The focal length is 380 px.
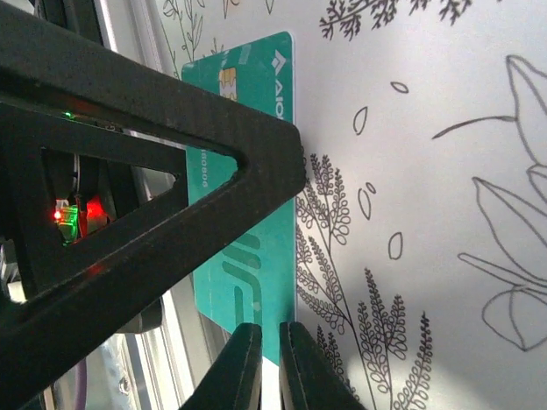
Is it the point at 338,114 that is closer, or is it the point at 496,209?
the point at 496,209

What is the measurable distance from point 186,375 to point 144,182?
8.2 cm

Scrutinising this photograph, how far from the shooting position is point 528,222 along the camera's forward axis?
2.08 inches

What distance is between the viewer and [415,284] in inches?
2.68

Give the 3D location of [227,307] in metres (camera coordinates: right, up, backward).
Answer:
(-0.015, -0.033, -0.119)

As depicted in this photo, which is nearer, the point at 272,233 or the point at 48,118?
the point at 272,233

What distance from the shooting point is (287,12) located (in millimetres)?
84

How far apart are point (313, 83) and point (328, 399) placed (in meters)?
0.060

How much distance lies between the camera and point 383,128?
0.069 meters

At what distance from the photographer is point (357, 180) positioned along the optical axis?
0.075 m

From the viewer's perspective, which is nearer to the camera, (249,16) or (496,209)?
(496,209)

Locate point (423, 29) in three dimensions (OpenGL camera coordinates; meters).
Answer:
(0.024, 0.028, -0.061)

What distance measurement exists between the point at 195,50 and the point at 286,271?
0.073 m

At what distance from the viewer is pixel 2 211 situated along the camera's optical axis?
121 mm

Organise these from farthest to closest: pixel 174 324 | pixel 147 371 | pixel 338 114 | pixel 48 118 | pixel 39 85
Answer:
pixel 147 371 > pixel 174 324 > pixel 48 118 > pixel 338 114 > pixel 39 85

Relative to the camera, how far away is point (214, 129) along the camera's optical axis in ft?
0.234

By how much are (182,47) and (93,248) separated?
7.6cm

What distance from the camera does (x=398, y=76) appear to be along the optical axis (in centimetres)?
6.5

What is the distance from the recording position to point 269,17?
0.289 ft

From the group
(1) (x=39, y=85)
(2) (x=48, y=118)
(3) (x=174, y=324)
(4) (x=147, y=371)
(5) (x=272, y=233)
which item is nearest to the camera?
(1) (x=39, y=85)

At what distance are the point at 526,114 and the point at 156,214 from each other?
120 millimetres

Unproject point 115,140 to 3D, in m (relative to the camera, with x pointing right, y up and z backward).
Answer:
(-0.056, 0.023, -0.133)
